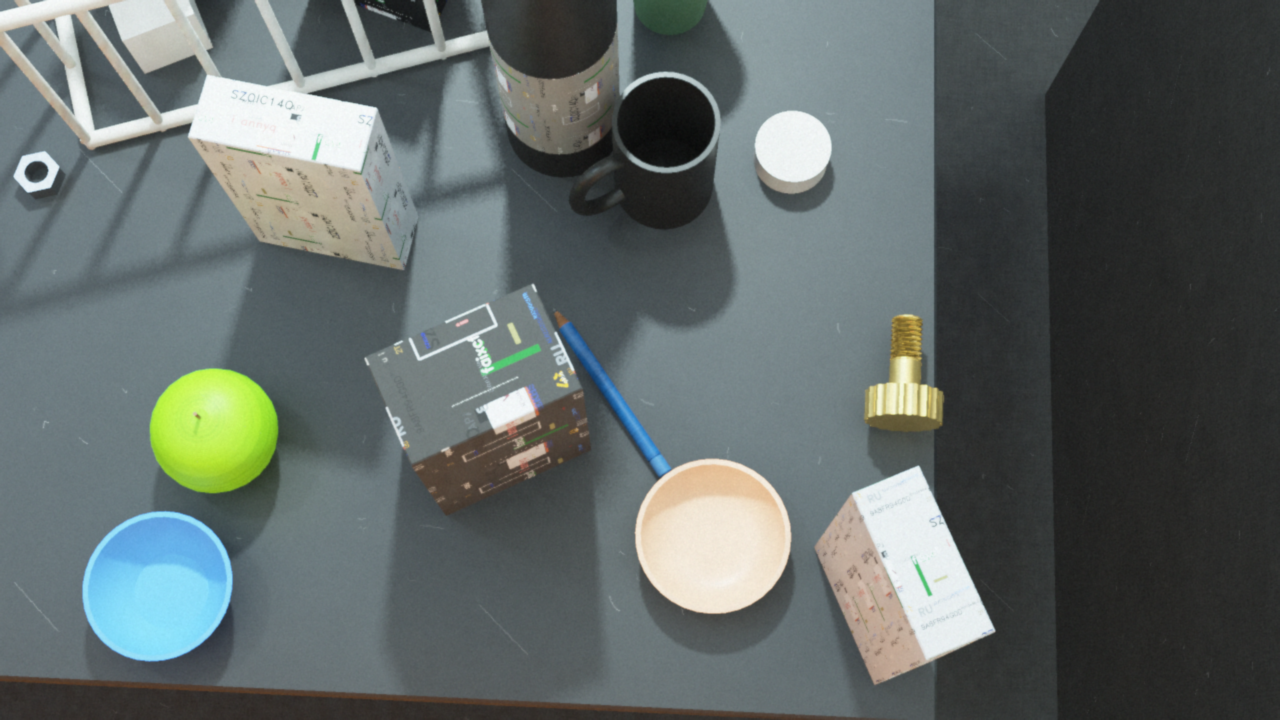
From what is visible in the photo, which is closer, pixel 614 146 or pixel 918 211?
pixel 614 146

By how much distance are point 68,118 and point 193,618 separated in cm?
32.6

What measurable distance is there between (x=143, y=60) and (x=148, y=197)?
3.64 inches

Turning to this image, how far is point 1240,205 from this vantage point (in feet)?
4.443

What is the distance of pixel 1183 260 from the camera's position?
4.909 ft

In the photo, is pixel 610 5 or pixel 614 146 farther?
pixel 614 146

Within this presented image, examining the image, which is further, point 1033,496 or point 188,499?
point 1033,496

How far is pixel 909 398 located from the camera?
3.175ft

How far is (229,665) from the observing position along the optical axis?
0.972 meters

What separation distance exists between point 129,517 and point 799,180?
475mm

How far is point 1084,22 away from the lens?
2.111m

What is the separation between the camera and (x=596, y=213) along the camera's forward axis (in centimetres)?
101.9

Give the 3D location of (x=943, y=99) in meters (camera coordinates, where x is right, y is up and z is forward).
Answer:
(0.396, 0.340, 2.082)

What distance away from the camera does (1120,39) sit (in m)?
1.742

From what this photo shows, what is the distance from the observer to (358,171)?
87.4 centimetres

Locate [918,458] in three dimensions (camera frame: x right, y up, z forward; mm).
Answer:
(176, -62, 1005)

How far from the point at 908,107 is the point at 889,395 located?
21.6 centimetres
